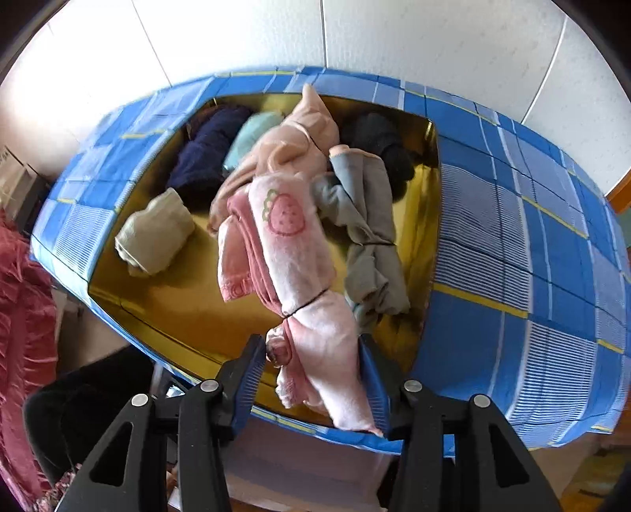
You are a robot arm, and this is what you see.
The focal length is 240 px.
Along the camera's viewing axis, the spot at pixel (323, 457) is 15 inches out.
The estimated depth of the spot at pixel (414, 91) from the camera is 11 inches.
The distance between the lens and the spot at pixel (465, 227) is 8 inches.
Comparing the spot at pixel (246, 145) with the spot at pixel (314, 171), the nearer to the camera is the spot at pixel (314, 171).
distance from the spot at pixel (246, 145) to the spot at pixel (323, 457) is roughly 22 inches
The spot at pixel (237, 306) sits 8 inches from the camera.
The depth at the spot at pixel (486, 135) is 10 inches.
